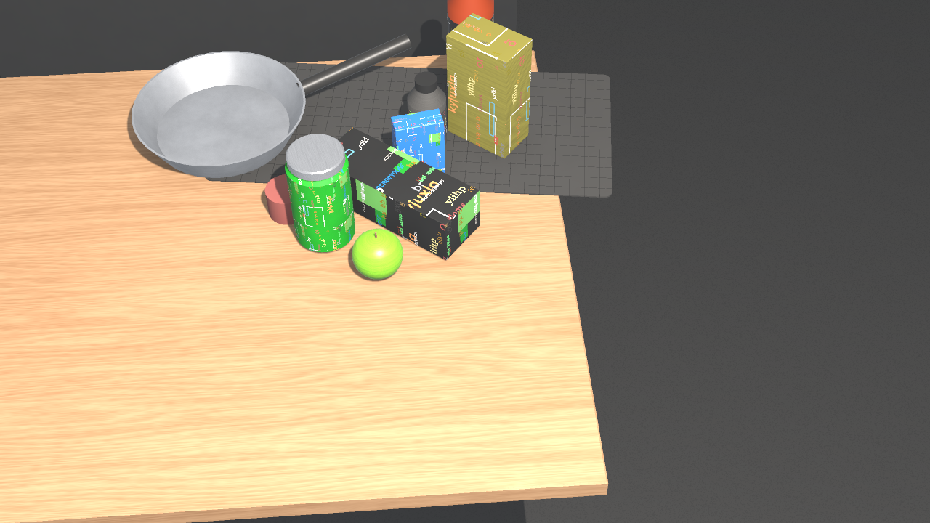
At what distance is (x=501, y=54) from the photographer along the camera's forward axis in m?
1.593

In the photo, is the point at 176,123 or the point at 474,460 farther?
the point at 176,123

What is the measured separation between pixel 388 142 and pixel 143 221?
35.1 centimetres

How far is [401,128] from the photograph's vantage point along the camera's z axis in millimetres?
1614

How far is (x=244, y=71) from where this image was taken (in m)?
1.803

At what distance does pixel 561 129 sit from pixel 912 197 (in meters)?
1.356

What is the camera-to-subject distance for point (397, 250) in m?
1.539

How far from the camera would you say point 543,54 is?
3.130m

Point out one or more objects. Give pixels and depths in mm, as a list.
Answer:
- pan (232, 108): 1777 mm
- box (421, 136): 1631 mm

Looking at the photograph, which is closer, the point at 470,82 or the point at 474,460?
the point at 474,460

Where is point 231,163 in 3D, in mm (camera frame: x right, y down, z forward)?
(-310, -131, 1644)

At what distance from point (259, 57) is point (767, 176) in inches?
56.76

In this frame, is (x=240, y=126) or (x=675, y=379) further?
(x=675, y=379)

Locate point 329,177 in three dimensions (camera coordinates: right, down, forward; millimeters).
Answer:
(-164, -102, 1504)

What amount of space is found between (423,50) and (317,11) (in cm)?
21.0

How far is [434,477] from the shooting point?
1377 millimetres

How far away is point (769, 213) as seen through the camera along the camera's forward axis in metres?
2.757

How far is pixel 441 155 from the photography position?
1.665m
